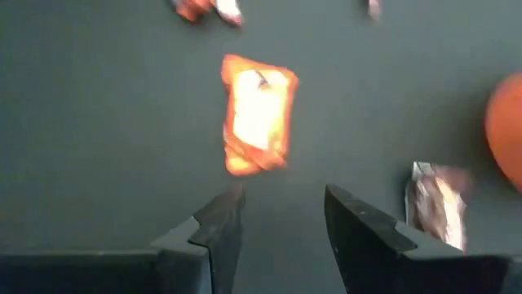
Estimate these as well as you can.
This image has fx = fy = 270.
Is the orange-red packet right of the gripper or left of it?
left
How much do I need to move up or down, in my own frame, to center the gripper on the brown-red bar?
down 4.2 centimetres
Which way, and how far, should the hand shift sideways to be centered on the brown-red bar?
right 10.9 centimetres
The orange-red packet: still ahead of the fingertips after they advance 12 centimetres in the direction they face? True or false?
false
